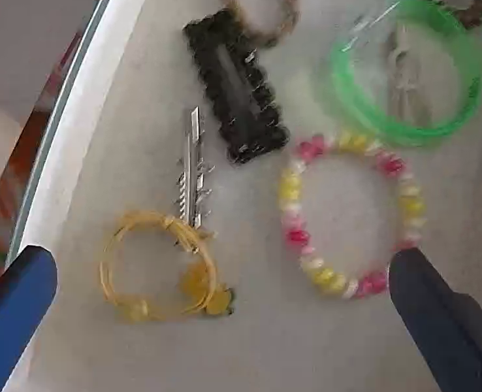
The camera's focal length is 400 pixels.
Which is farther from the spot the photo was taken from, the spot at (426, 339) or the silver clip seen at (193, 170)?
Of the spot at (426, 339) and the silver clip seen at (193, 170), the more remote from the camera is the silver clip seen at (193, 170).

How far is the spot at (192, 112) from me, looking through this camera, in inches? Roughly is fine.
The spot at (192, 112) is at a depth of 7 in.

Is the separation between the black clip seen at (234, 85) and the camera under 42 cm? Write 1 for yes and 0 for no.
1

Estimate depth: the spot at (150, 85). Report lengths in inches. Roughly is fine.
The spot at (150, 85) lies at roughly 7 in from the camera.

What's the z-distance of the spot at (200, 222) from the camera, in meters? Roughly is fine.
Looking through the camera, the spot at (200, 222) is about 0.18 m away.

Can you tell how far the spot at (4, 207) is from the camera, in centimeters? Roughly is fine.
From the lens, the spot at (4, 207) is about 17 cm away.

